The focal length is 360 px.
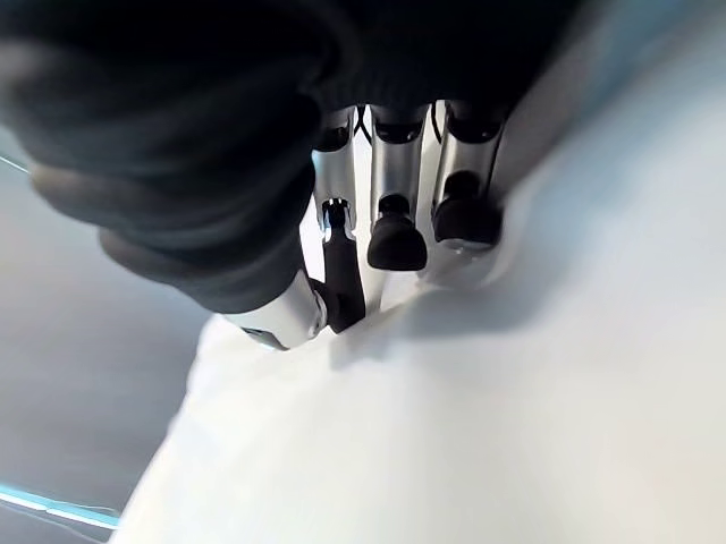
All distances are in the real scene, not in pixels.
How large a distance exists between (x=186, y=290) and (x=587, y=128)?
10.4 centimetres

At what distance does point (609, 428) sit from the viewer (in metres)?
0.068

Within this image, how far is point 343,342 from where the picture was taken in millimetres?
153

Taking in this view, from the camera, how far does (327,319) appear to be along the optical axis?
0.461ft

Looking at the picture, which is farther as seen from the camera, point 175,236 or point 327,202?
point 327,202

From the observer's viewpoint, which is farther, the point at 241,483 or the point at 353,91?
the point at 241,483

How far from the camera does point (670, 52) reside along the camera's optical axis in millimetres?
78

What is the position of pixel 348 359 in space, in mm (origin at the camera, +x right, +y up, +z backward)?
(1, -28, -142)

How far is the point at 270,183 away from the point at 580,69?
0.088 meters

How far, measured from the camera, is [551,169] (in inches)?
3.87

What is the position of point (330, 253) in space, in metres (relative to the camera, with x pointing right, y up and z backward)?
(-0.006, 0.014, -0.135)

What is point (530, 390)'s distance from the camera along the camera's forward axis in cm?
8.4

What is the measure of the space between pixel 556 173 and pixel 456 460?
0.080 meters

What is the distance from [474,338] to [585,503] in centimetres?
4.3

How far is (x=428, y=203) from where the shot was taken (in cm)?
16.2

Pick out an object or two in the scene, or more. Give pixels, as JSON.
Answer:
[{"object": "white cloth", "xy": [533, 419]}]

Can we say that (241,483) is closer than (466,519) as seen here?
No

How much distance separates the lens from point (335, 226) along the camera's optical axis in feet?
0.428
